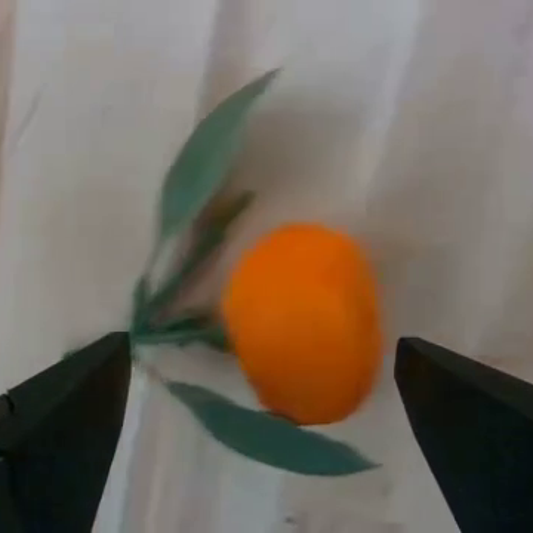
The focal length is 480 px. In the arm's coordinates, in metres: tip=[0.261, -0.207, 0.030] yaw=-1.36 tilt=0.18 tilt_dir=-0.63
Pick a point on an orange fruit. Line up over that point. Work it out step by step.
Orange fruit: pixel (298, 296)
Going straight down, the gripper lands at: (266, 354)
Error right in the picture ≈ 0.003 m
Error up in the picture ≈ 0.018 m
Picture right, in the arm's axes = (cos(yaw), sin(yaw)) = (cos(-1.36), sin(-1.36)) = (0.209, -0.978)
Picture up, in the arm's axes = (-sin(yaw), cos(yaw)) = (0.978, 0.209)
Move = error right × picture right + error up × picture up = 0.003 × (0.209, -0.978) + 0.018 × (0.978, 0.209) = (0.018, 0.001) m
New position = tip + move = (0.261, -0.207) + (0.018, 0.001) = (0.279, -0.206) m
Length of the move = √(0.018² + 0.001²) = 0.018 m
Lined up to begin with (within 0.02 m)? 0.018 < 0.02, so yes
